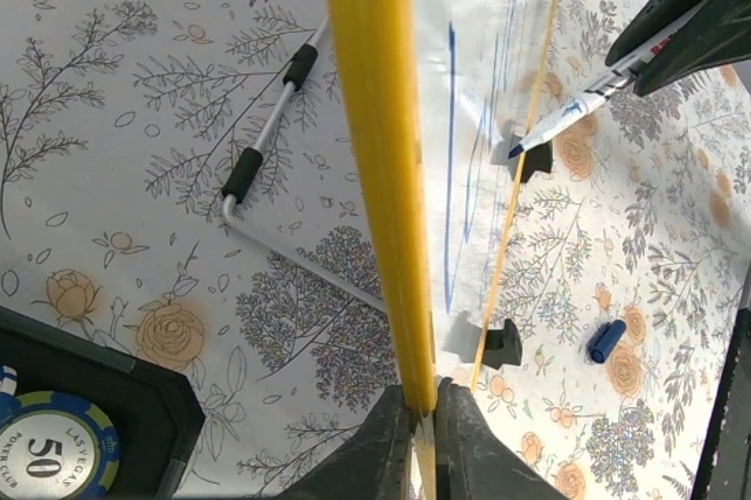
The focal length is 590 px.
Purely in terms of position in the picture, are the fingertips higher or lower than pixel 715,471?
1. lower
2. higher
2. higher
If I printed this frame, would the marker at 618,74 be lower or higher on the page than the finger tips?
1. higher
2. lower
1. higher
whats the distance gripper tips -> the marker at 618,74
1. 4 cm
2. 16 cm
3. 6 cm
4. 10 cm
2. 16 cm
